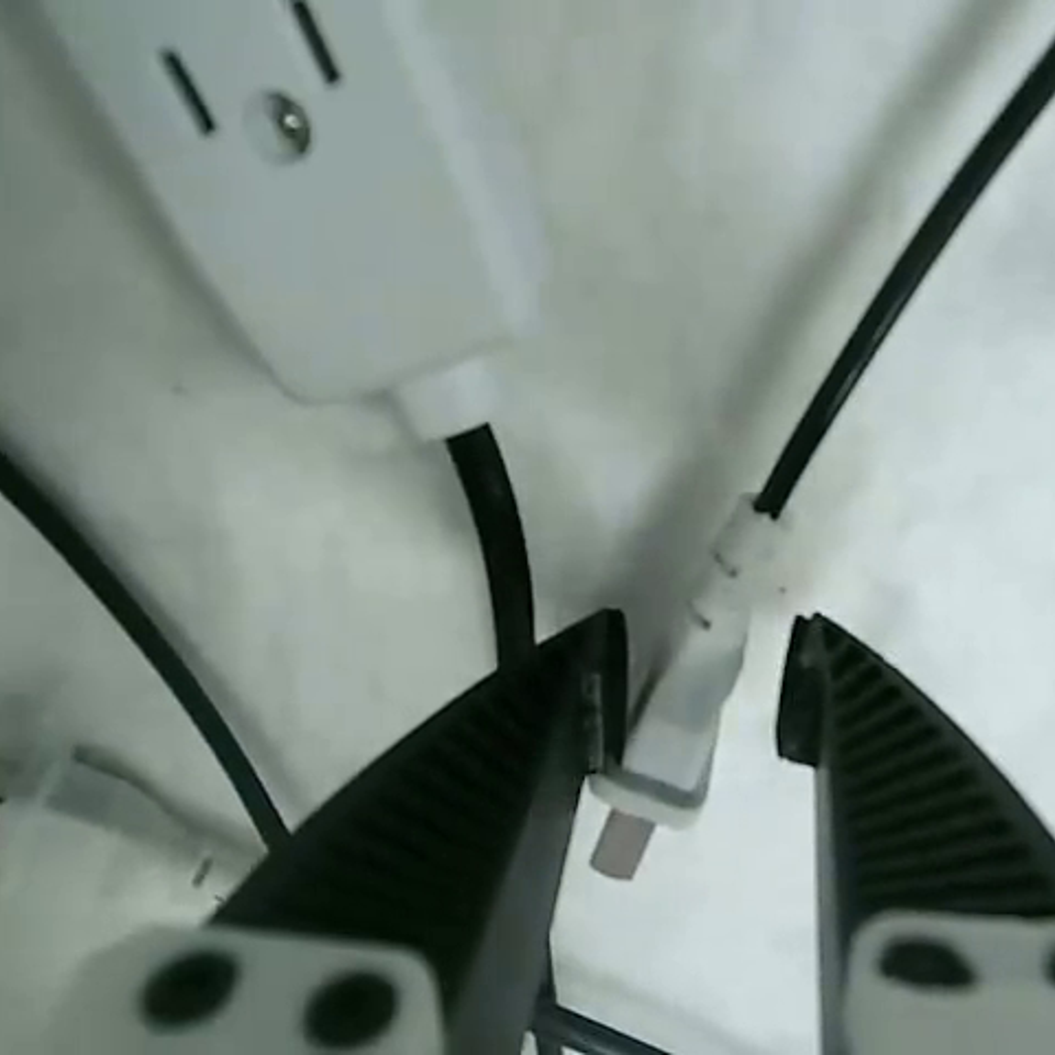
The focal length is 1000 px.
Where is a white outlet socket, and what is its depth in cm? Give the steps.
Pixel: (321, 176)
Edges: (186, 256), (465, 90)
Span in the image = √((465 − 186)² + (256 − 90)²) = 325 px
Physical span ≈ 3.0 cm
Depth = focal length × physical span ÷ span in the image = 1000 × 3.0 ÷ 325 = 9.2 cm
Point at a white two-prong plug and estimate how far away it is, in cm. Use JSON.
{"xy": [678, 715], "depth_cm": 12.3}
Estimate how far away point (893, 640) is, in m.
0.132
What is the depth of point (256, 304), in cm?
9.4
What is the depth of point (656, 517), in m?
0.125
